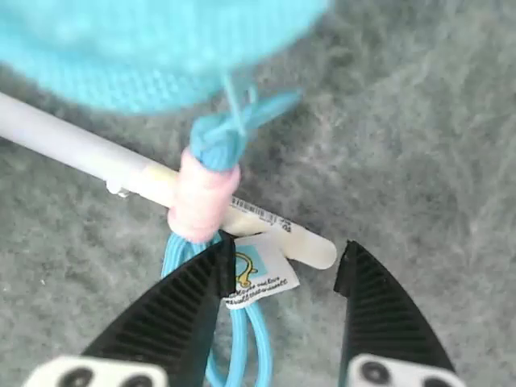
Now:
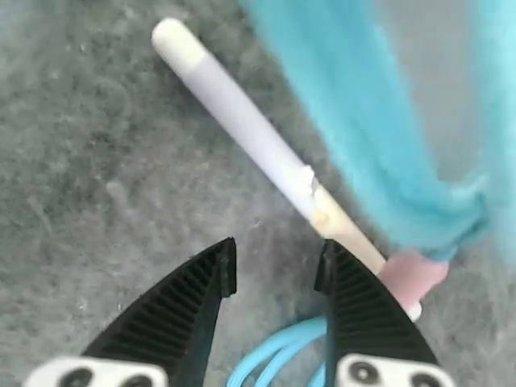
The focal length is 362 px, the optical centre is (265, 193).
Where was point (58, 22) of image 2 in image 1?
out of view
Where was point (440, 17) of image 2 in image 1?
out of view
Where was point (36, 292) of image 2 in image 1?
out of view
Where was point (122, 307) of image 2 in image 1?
[48, 283]
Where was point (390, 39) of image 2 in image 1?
out of view
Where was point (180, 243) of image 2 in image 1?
[73, 204]
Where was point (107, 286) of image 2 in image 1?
[23, 265]
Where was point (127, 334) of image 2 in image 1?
on the gripper
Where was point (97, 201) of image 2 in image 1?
out of view
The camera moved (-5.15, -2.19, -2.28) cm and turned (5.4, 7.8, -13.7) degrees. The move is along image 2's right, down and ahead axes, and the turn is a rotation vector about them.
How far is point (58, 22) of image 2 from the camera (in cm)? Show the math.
In image 1: out of view, so can't triangulate
Depth ≈ 11.6 cm
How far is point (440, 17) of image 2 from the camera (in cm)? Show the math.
In image 1: out of view, so can't triangulate
Depth ≈ 12.4 cm
